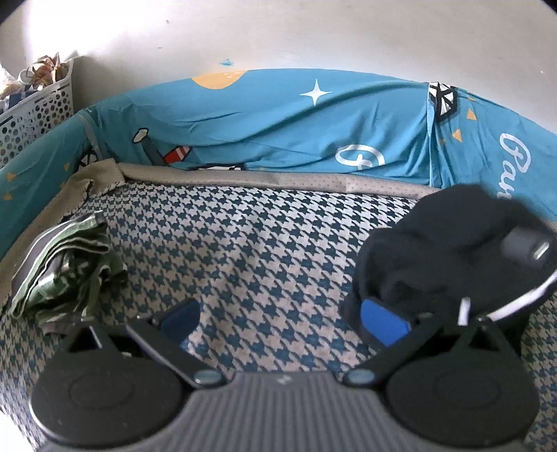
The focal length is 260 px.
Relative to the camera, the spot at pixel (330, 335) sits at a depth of 239 mm.
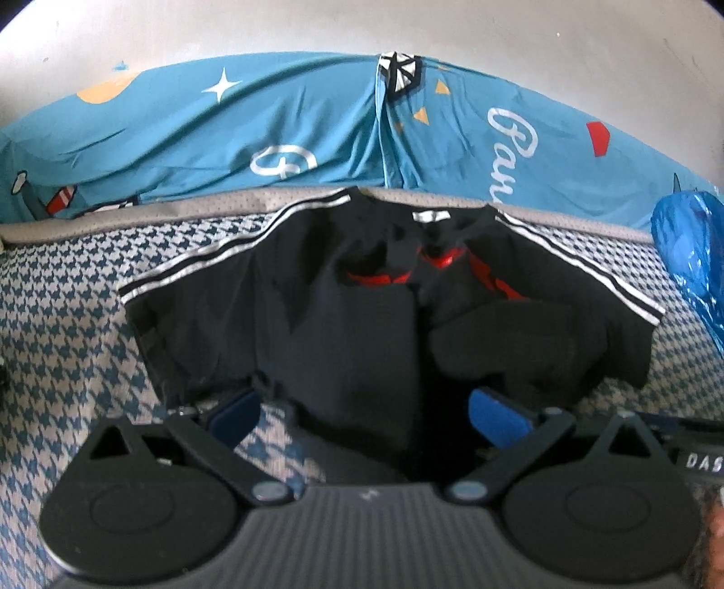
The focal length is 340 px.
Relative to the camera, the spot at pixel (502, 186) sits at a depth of 412 mm.
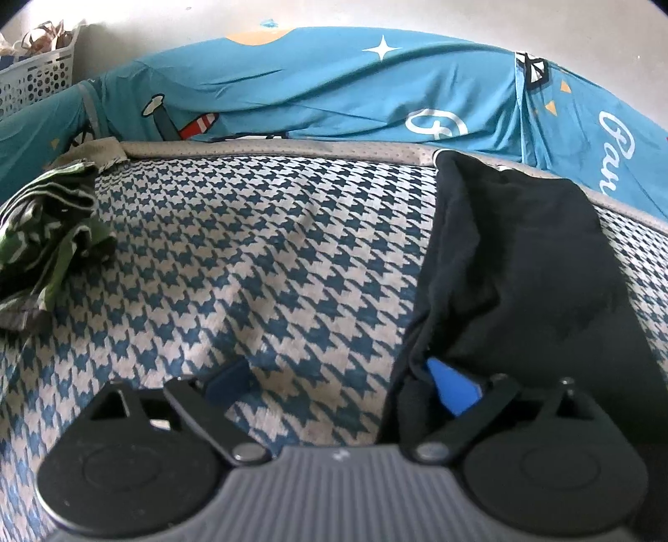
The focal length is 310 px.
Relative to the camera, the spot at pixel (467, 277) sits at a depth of 165 mm.
